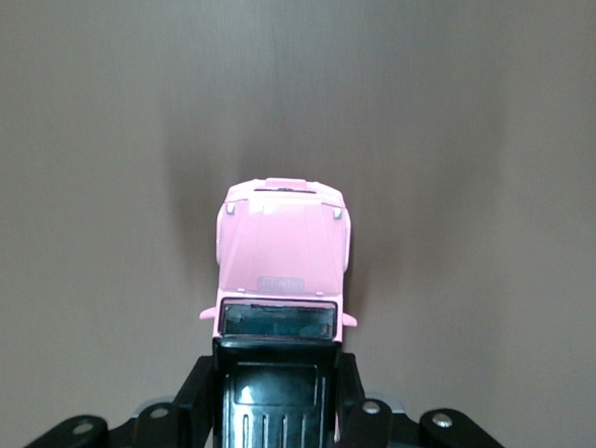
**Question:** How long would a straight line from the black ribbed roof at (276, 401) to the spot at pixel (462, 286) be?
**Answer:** 9 cm.

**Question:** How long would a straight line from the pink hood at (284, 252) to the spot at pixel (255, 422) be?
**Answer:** 6 cm.

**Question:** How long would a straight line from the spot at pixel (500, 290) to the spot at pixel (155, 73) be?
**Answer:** 17 cm.

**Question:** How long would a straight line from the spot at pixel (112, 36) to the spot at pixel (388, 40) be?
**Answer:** 11 cm.

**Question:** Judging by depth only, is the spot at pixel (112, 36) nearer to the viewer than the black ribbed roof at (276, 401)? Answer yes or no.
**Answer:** No.

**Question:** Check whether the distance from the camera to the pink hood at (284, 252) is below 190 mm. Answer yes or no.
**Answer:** Yes.

